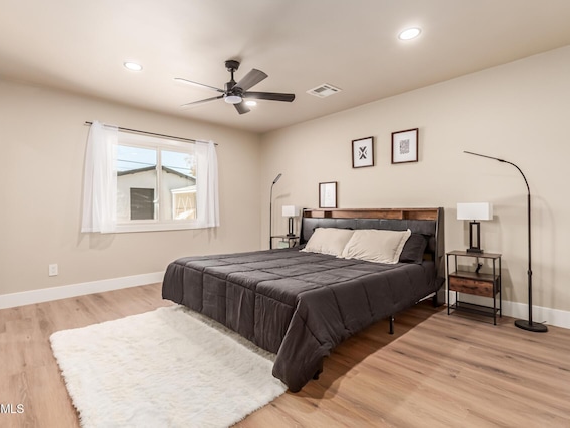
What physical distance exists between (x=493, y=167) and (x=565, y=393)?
88.6 inches

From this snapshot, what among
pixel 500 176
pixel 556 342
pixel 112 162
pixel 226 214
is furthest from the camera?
pixel 226 214

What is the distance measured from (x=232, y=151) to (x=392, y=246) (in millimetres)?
3497

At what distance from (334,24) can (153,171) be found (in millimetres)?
3489

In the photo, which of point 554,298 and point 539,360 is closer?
point 539,360

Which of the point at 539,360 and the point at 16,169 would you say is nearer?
the point at 539,360

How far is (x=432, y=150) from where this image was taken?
3830 mm

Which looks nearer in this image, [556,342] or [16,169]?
[556,342]

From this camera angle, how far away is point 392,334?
280cm

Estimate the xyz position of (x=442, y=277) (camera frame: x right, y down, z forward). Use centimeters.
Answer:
(190, 76, 370)

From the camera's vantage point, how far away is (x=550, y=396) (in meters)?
1.88

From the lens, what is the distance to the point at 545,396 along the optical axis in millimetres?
1879

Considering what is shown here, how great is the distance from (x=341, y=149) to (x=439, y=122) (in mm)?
1439

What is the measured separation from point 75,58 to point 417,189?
419cm

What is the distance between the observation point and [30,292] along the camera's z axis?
354 cm

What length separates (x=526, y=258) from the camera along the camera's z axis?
3208mm

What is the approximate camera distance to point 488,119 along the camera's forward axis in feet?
11.2

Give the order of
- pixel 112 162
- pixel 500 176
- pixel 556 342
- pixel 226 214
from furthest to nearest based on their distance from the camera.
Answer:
pixel 226 214
pixel 112 162
pixel 500 176
pixel 556 342

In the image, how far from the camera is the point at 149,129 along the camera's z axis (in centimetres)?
461

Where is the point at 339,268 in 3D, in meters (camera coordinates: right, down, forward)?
(0.54, 0.54, 3.01)

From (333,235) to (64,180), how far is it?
11.9ft

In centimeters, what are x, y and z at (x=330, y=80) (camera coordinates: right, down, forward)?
(54, -160, 362)

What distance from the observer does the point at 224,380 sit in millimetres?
1959
